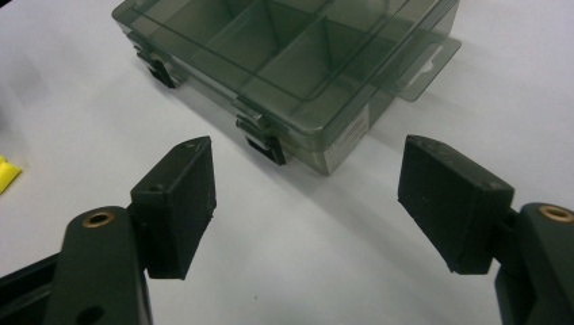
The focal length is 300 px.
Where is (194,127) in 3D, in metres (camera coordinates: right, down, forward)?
(-0.064, -0.024, 0.203)

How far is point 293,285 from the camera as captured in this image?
13.8 cm

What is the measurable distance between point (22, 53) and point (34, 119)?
0.129m

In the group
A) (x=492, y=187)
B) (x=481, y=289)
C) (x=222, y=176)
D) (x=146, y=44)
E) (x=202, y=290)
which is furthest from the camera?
(x=146, y=44)

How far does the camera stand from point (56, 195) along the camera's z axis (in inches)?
8.03

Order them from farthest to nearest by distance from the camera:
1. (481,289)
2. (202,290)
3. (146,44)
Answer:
1. (146,44)
2. (202,290)
3. (481,289)

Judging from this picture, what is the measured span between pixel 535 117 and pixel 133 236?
0.185 meters

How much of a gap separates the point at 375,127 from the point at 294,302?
102 mm

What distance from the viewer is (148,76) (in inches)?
9.60

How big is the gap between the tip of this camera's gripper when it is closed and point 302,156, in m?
0.045

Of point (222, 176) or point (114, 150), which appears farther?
point (114, 150)

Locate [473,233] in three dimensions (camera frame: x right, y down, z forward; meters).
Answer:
(0.046, 0.018, 0.072)

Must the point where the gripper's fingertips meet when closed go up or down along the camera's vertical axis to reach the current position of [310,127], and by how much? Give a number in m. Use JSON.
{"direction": "up", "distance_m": 0.021}

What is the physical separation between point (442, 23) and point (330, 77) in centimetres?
7.6

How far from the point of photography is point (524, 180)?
0.135m

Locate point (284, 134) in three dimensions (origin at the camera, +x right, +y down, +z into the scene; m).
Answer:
(-0.001, -0.013, 0.144)

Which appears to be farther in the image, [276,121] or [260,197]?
[260,197]

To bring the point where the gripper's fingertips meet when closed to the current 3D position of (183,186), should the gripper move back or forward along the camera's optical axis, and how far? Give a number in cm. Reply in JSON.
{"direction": "back", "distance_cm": 3.7}

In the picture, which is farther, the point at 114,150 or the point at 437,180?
the point at 114,150

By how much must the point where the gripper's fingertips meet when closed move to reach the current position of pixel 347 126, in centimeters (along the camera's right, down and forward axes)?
(1.8, -2.3, 2.0)

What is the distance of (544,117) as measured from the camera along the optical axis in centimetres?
14.7

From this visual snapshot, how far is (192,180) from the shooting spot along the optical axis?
0.082 metres

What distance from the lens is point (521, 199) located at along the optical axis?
131 mm

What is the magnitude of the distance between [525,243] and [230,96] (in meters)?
0.133

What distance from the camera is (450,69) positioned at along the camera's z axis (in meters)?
0.175

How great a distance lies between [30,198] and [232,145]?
6.09 inches

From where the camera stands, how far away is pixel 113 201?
0.189 m
